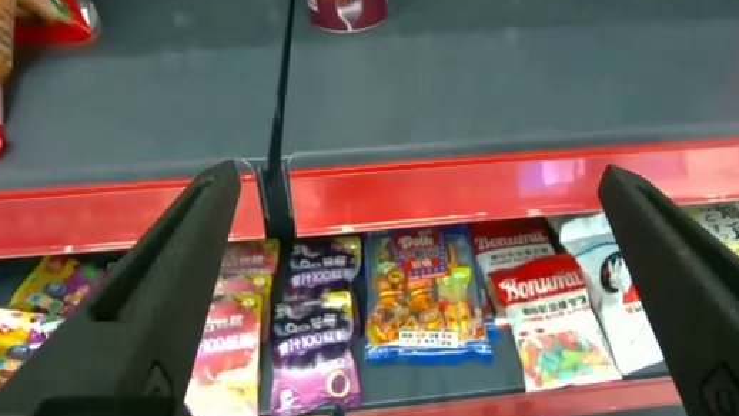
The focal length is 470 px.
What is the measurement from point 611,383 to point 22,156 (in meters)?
0.649

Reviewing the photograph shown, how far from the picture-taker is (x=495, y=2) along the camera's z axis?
1.316ft

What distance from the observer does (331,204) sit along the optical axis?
27.3cm

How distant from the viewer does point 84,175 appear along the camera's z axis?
0.271m

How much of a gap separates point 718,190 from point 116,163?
1.187ft

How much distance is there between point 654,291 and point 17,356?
77.2 centimetres

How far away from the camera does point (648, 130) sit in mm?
273

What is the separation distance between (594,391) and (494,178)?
45.5cm

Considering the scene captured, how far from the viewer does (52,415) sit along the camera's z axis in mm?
65

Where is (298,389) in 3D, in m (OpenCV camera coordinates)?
(-0.086, 0.222, 0.579)

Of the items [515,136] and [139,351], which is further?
[515,136]

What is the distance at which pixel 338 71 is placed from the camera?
33.3 cm

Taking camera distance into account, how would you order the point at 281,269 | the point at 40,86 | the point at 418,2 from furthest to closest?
the point at 281,269 > the point at 418,2 > the point at 40,86

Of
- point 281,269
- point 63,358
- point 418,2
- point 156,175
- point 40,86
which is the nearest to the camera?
point 63,358

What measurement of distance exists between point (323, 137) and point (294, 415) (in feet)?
1.356

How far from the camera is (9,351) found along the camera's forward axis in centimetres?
64.3

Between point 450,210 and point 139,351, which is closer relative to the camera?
point 139,351

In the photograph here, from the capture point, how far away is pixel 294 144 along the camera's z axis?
10.94 inches

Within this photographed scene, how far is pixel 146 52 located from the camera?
369mm

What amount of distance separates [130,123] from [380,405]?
435 millimetres

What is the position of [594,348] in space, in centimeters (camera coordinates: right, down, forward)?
(29.1, 18.2, 59.6)

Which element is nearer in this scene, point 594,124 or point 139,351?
point 139,351

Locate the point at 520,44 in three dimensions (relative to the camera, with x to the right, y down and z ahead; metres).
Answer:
(0.115, -0.125, 0.351)
